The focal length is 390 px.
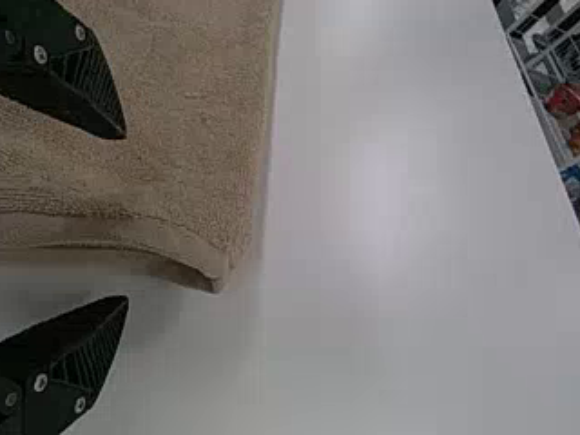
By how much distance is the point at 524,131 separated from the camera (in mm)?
449

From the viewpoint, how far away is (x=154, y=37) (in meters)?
0.265

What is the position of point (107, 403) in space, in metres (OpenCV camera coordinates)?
(-0.083, 0.085, 0.176)

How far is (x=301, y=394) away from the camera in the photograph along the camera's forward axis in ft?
0.702

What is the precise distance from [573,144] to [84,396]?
1712mm

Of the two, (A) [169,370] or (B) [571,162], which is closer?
(A) [169,370]

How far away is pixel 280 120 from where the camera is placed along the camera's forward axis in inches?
11.82

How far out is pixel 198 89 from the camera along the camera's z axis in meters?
0.256

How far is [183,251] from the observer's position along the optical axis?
191 mm

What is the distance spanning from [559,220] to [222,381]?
0.368 metres

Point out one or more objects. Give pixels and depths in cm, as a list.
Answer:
- towel (193, 116): 24.2 cm

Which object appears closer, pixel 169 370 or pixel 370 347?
pixel 169 370

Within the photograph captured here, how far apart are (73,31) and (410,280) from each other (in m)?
0.245

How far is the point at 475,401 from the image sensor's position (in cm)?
25.9

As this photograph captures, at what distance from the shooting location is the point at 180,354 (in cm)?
19.8

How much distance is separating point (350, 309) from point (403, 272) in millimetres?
56

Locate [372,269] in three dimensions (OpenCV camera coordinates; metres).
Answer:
(0.056, 0.035, 0.273)

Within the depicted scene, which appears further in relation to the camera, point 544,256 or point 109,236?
point 544,256
